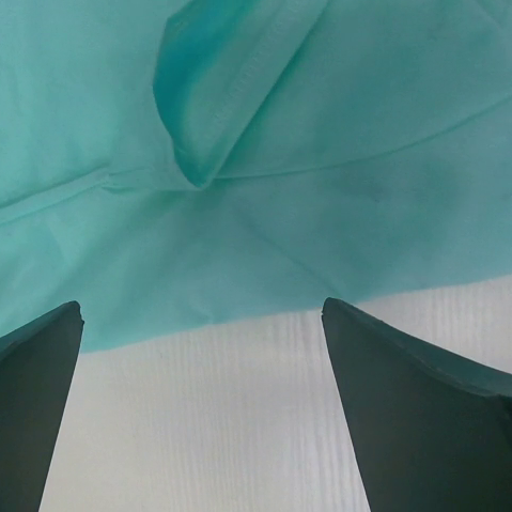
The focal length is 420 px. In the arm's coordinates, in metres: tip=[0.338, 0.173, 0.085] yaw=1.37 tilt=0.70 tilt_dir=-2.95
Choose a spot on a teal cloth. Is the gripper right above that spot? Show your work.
Teal cloth: pixel (172, 165)
Where the gripper would land: (245, 264)
Error right in the image ~ -0.037 m
Error up in the image ~ 0.050 m
Image right, in the arm's axes = (cos(yaw), sin(yaw)) = (cos(1.37), sin(1.37)) = (0.199, 0.980)
Image up, in the arm's axes = (-sin(yaw), cos(yaw)) = (-0.980, 0.199)
Move = error right * image right + error up * image up = -0.037 * (0.199, 0.980) + 0.050 * (-0.980, 0.199) = (-0.056, -0.026) m
Goal = tip + move = (0.338, 0.173) + (-0.056, -0.026) = (0.282, 0.147) m
Length of the move = sqrt((-0.056)**2 + (-0.026)**2) = 0.062 m
Lined up (within 0.02 m)? 0.062 >= 0.02, so no
